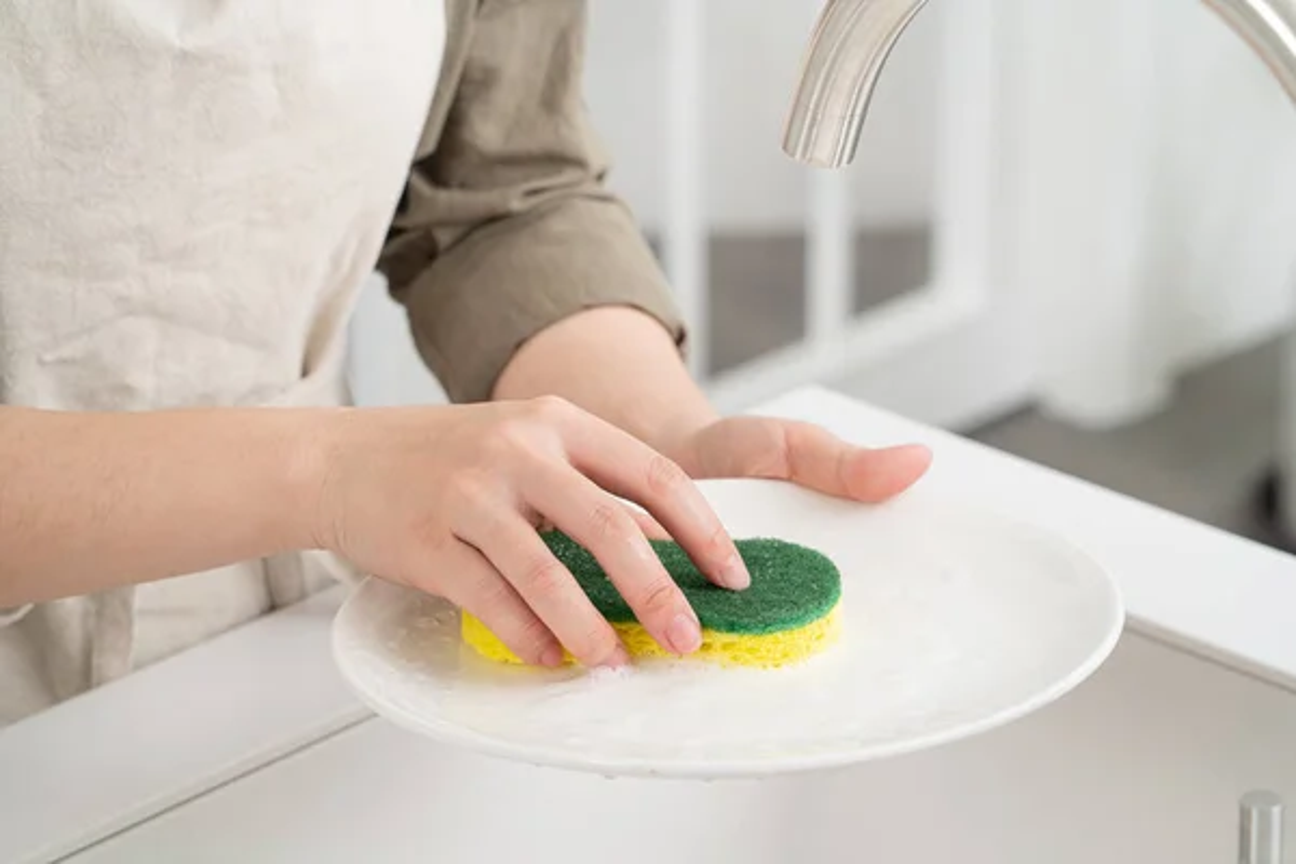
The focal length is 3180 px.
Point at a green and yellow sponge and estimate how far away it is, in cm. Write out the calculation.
Pixel: (722, 614)
Edges: (463, 614), (839, 601)
Span in pixels = sqrt((839 - 463)^2 + (614 - 601)^2) = 376 px
Real span: about 11.7 cm
Depth = focal length * real span / span in pixels = 3180 * 11.7 / 376 = 99.0 cm
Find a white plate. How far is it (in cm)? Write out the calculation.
Pixel: (839, 707)
Edges: (366, 700), (1117, 610)
Span in pixels = sqrt((1117 - 366)^2 + (700 - 610)^2) = 756 px
Real span: about 23.1 cm
Depth = focal length * real span / span in pixels = 3180 * 23.1 / 756 = 97.2 cm
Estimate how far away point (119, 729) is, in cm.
107.8
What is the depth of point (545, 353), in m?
1.23
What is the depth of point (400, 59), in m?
1.17
